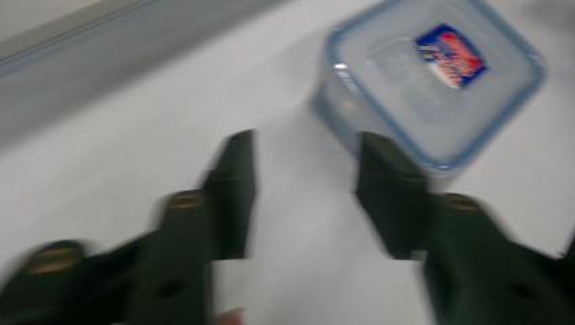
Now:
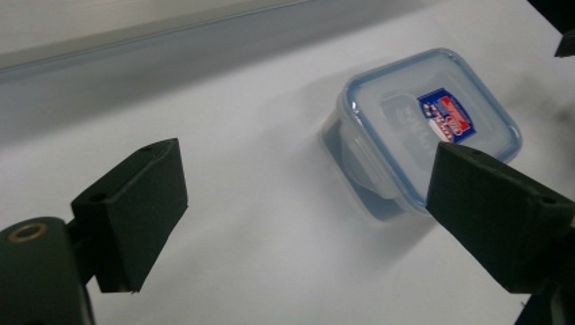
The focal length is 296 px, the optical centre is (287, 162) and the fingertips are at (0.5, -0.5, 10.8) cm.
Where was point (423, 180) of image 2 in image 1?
[431, 137]
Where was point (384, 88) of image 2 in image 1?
[372, 35]
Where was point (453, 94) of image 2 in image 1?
[457, 27]
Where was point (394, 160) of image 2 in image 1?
[394, 119]
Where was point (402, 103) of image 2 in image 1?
[395, 49]
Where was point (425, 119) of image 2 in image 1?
[424, 64]
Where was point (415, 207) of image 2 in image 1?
[424, 170]
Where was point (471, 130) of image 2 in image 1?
[483, 68]
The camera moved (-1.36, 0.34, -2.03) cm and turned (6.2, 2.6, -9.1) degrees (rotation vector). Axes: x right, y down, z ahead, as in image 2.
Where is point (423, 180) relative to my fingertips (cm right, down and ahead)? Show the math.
Match in image 1: (431, 137)
Lens distortion: small, but the parallax is too slight for a reliable depth
Depth by eye ≈ 15.9 cm
Right of the camera = (x - centre x) × depth / focal length = (423 - 287) × 15.9 / 296 = 7.3 cm
Down from the camera = (y - centre y) × depth / focal length = (180 - 162) × 15.9 / 296 = 1.0 cm
Offset = (right, down, depth) - fingertips = (7.3, 1.0, 15.9) - (0.5, -0.5, 10.8) = (6.8, 1.5, 5.1) cm
Is that point where the fingertips would close? no
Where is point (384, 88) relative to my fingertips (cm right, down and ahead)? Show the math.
Match in image 1: (372, 35)
Lens distortion: small
Corrected for the turn = (372, 35) rotated by (-6.2, -2.6, 9.1) degrees = (370, 86)
Parallax in x = 370 - 384 = -14 px
Pixels from centre = 370 - 287 = 83 px
Depth = (focal length × move right - pixels from centre × move ahead) / parallax = (296 × (-1.36) - 83 × (-2.03)) / (-14) = (-402.56 - (-168.49)) / (-14) = -234.07 / (-14) = 16.7 cm
Right of the camera = (x - centre x) × depth / focal length = (384 - 287) × 16.7 / 296 = 5.5 cm
Down from the camera = (y - centre y) × depth / focal length = (88 - 162) × 16.7 / 296 = -4.2 cm
Offset = (right, down, depth) - fingertips = (5.5, -4.2, 16.7) - (0.5, -0.5, 10.8) = (5.0, -3.7, 5.9) cm
Is that point where the fingertips would close? no
